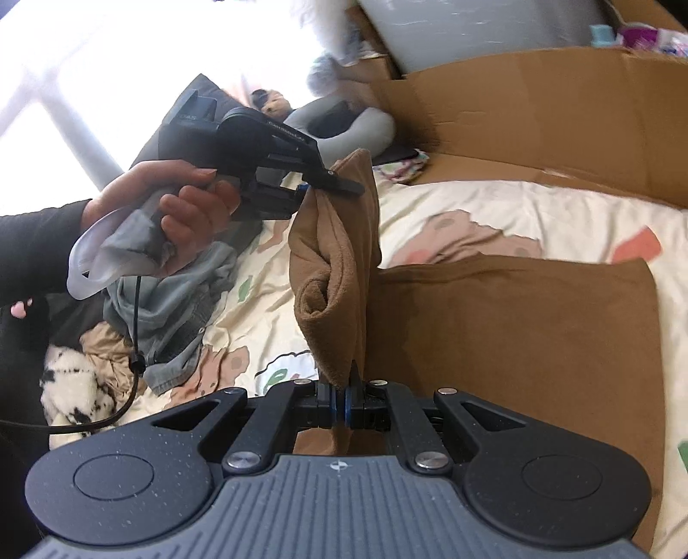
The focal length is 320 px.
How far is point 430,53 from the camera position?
0.51 m

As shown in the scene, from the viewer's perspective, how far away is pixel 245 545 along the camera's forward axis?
0.112 feet

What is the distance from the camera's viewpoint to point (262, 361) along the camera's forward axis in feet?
1.52

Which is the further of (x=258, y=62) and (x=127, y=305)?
(x=258, y=62)

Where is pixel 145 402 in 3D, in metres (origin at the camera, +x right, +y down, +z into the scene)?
(-0.403, 0.233, 0.541)

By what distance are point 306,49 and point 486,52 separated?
48.1 cm

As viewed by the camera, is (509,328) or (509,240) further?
(509,240)

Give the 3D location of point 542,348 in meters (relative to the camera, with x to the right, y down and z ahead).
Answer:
(0.185, 0.054, 0.252)

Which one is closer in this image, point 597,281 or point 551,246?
point 597,281

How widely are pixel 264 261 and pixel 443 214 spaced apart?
37.6 cm

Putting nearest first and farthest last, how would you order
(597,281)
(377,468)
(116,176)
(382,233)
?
(377,468), (597,281), (382,233), (116,176)

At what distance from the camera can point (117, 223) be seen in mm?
182

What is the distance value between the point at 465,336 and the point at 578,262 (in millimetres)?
156

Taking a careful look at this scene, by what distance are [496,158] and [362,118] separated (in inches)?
12.64

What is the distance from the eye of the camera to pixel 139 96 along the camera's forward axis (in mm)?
678

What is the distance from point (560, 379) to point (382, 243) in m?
0.35

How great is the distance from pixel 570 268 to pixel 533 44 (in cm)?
37.6

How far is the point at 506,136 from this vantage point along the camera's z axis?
19.45 inches

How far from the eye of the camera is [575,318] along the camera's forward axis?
247 millimetres

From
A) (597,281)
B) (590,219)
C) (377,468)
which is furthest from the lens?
(590,219)

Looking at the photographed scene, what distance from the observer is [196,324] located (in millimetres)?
617

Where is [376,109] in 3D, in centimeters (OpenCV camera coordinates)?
(8.2, -44.0, 69.8)

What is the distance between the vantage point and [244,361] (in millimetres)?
487
